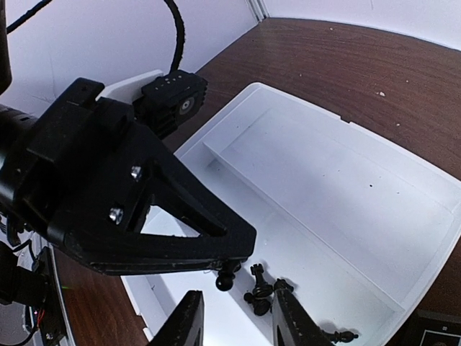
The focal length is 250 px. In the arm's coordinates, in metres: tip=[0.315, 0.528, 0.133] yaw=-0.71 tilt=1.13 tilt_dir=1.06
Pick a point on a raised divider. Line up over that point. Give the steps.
Raised divider: at (289, 210)
Going straight down, the gripper lands at: (293, 316)
Offset right in the image ≈ 0.008 m
Offset up in the image ≈ 0.098 m
Image right, in the arm's axes = (cos(yaw), sin(yaw)) = (cos(-0.71), sin(-0.71)) = (0.758, -0.652)
Image up, in the arm's axes = (-sin(yaw), cos(yaw)) = (0.652, 0.758)
Move = offset right × image right + offset up × image up = 0.008 × (0.758, -0.652) + 0.098 × (0.652, 0.758) = (0.070, 0.069) m
New position = tip + move = (0.315, 0.528) + (0.070, 0.069) = (0.385, 0.597) m
Distance to move = √(0.070² + 0.069²) = 0.098 m
Lined up before the move (within 0.02 m)? 0.098 ≥ 0.02, so no
